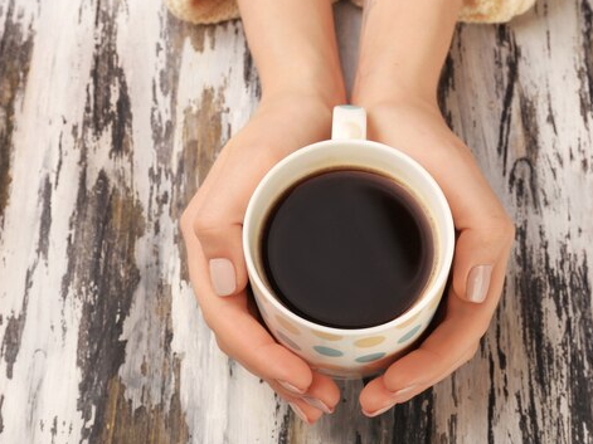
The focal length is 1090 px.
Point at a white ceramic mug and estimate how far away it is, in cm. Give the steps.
Position in the image: (349, 340)
Endpoints: (346, 377), (349, 106)
Size in pixels = sqrt((349 - 346)^2 + (377 - 106)^2) = 271 px
Actual size ≈ 11.3 cm
Depth = focal length * actual size / size in pixels = 1090 * 11.3 / 271 = 45.5 cm
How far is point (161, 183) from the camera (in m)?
0.585
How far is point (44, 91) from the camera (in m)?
0.606
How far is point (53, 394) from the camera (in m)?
0.544
